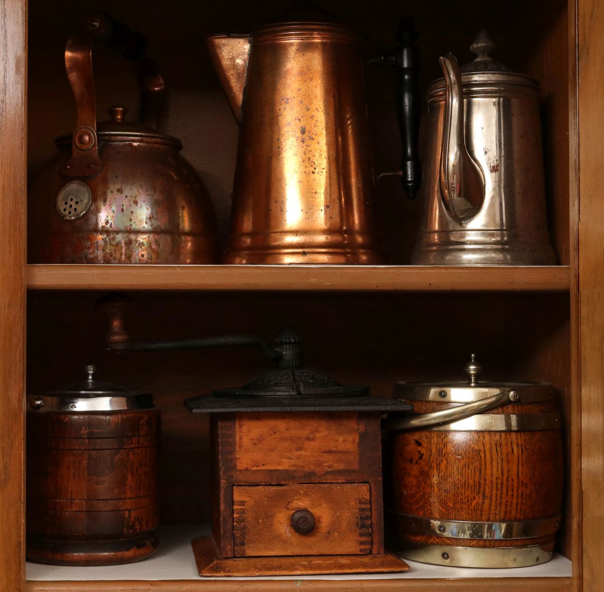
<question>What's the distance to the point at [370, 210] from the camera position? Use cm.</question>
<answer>121.6 cm</answer>
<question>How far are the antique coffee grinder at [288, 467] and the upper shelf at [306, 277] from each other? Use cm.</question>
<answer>16.8 cm</answer>
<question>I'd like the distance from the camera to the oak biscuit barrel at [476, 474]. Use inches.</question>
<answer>44.9 in</answer>
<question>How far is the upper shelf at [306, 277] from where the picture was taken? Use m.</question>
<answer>1.123 m</answer>
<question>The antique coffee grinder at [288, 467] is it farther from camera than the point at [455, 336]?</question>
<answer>no</answer>
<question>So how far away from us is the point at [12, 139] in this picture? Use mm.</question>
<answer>1090 mm</answer>
